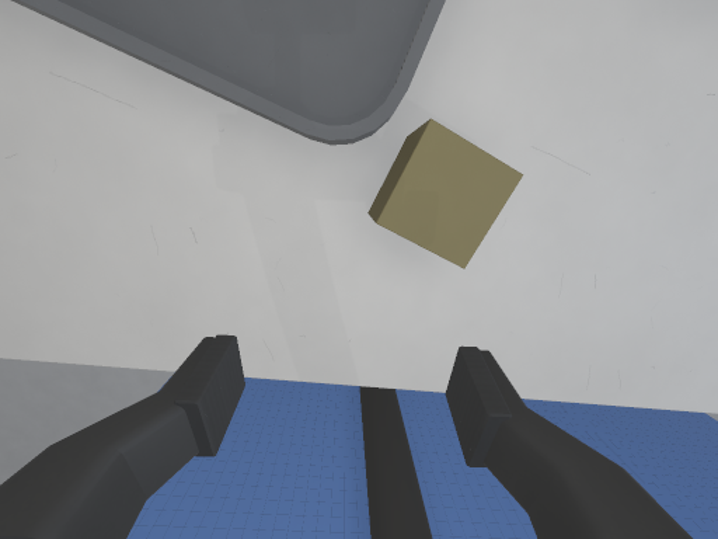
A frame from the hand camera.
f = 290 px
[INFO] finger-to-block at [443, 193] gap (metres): 0.11
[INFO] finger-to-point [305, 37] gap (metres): 0.20
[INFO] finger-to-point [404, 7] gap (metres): 0.21
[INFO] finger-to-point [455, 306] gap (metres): 0.17
